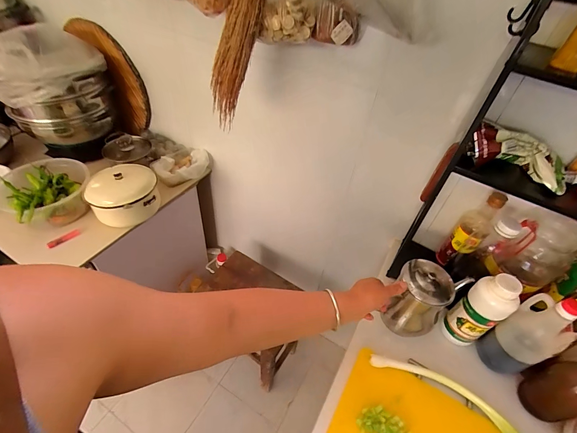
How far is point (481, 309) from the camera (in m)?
0.561
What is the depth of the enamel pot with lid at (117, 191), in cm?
87.7
